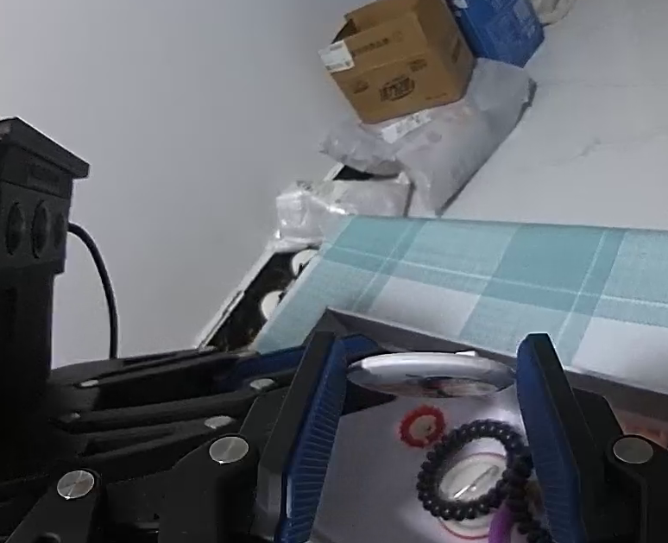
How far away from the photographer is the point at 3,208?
12.2 cm

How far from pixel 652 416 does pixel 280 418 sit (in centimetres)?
13.4

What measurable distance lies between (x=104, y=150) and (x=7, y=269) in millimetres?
914

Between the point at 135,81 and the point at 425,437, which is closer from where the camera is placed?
the point at 425,437

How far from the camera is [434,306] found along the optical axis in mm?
314

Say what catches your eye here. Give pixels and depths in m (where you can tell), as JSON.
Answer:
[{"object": "dark bead bracelet", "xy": [475, 466]}, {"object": "red ring", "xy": [419, 422]}, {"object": "round white badge", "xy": [433, 374], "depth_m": 0.124}]

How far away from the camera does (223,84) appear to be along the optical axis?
3.474 feet

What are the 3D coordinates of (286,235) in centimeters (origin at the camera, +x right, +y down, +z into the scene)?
(-10.4, -7.8, 117.4)

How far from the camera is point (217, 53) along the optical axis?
1034mm

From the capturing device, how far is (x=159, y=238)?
1.042 meters

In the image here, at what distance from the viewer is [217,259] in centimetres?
112.8

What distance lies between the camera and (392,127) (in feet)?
3.711

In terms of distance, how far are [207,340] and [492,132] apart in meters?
0.752

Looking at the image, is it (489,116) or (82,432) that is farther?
(489,116)

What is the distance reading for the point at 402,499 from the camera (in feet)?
0.785

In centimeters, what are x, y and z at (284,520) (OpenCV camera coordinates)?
(-0.8, 3.6, 7.2)

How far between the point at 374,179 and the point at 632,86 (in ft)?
1.981
